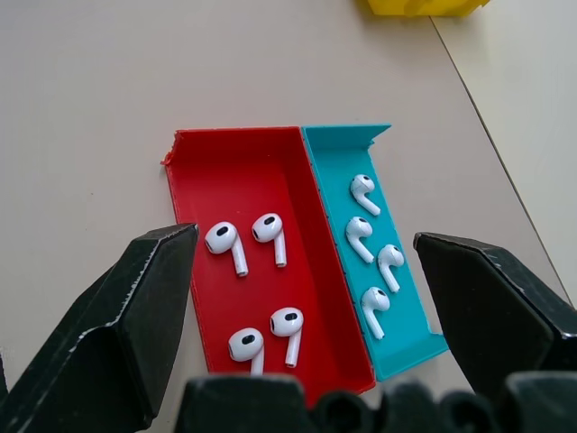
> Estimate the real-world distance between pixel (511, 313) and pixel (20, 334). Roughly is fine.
18 cm.
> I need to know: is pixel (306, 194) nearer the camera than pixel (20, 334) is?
Nope.
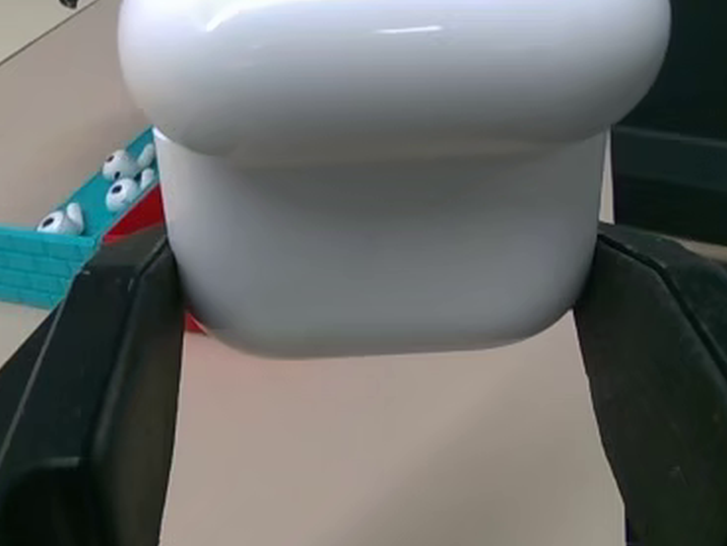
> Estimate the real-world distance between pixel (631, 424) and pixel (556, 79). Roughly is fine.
4 cm.
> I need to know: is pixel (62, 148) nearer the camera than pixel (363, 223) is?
Nope.
